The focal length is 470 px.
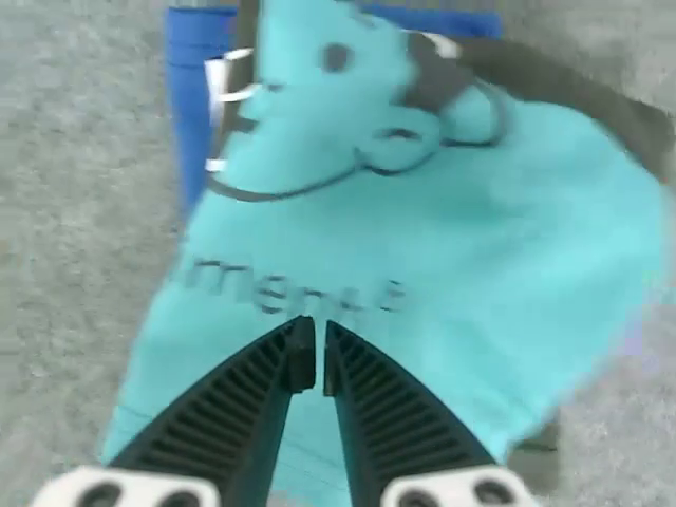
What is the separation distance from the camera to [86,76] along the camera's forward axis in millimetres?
194

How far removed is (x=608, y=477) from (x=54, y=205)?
305mm

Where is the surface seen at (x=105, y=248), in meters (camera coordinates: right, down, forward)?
(-0.105, -0.002, 0.206)

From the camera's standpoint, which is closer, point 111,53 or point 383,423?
point 383,423

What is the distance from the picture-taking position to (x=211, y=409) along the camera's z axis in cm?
9.4

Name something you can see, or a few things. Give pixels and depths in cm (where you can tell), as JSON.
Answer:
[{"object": "dark cloth", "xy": [560, 91]}, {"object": "teal shirt", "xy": [423, 232]}, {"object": "blue shirt", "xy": [188, 115], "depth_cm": 17.8}]

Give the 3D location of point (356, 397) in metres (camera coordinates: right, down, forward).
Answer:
(0.002, 0.031, 0.102)

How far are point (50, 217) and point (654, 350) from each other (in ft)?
0.964

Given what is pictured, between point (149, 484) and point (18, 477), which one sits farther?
point (18, 477)

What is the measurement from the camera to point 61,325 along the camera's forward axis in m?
0.211

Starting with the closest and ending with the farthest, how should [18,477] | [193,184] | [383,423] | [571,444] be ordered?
[383,423]
[193,184]
[18,477]
[571,444]

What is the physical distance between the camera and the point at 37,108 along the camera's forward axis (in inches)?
7.63

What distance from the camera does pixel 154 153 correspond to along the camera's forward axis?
0.202 meters

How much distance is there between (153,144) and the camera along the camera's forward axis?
0.201 metres

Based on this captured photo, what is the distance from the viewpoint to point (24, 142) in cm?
19.5

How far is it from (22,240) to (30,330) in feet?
0.131

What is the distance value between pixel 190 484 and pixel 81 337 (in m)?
0.169

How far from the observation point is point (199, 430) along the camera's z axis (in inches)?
3.51
